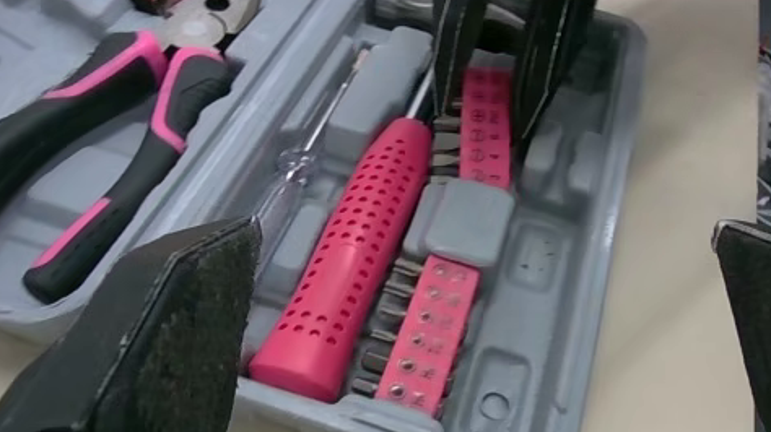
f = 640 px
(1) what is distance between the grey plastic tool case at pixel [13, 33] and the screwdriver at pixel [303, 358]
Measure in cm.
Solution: 17 cm
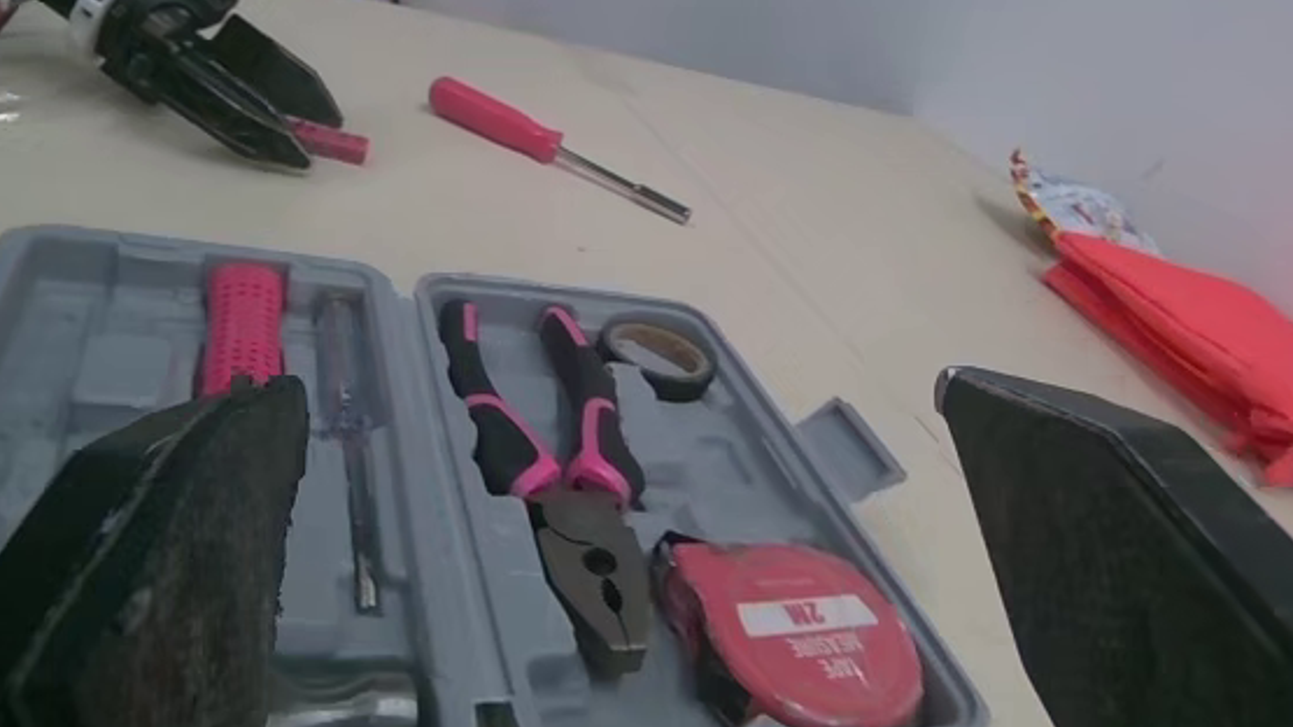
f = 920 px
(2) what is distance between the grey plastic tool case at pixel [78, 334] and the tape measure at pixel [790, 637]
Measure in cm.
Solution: 23 cm
